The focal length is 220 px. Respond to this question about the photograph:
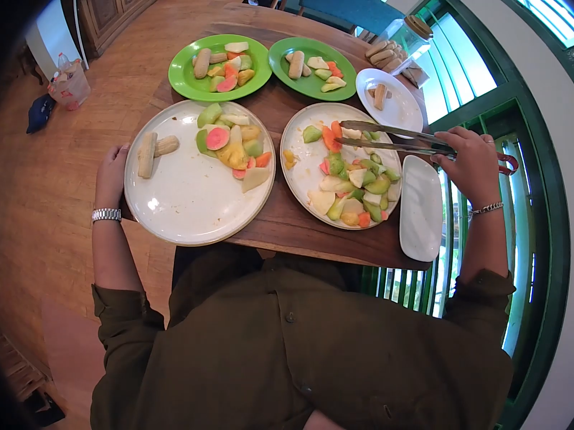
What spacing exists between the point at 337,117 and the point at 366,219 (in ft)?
0.742

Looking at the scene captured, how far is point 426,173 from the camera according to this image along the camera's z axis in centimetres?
45.7

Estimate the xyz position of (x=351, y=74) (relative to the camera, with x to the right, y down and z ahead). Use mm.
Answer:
(145, -341, 435)

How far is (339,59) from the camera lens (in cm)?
43.7

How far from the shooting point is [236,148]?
32.5cm

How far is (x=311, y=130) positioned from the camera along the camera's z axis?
38.5 centimetres

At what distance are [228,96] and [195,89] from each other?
70 millimetres

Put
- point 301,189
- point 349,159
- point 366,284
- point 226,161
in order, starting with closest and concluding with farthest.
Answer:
point 226,161, point 301,189, point 349,159, point 366,284

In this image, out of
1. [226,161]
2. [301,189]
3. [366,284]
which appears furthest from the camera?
[366,284]

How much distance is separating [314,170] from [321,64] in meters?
0.285

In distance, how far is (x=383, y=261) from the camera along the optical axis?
1.321 ft

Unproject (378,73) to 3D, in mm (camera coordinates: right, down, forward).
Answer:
(236, -389, 467)

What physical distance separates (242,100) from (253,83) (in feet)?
0.135

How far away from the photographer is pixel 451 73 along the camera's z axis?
456 mm

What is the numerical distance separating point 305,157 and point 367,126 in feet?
0.451

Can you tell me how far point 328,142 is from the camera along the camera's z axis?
39.1 cm

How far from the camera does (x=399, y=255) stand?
410 mm

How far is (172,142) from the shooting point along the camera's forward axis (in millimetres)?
316

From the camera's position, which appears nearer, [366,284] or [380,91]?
[380,91]

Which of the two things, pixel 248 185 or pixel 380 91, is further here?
pixel 380 91

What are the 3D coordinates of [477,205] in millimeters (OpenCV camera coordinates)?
(257, -16, 215)

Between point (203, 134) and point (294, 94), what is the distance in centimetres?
21.0

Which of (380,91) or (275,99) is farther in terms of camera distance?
(380,91)
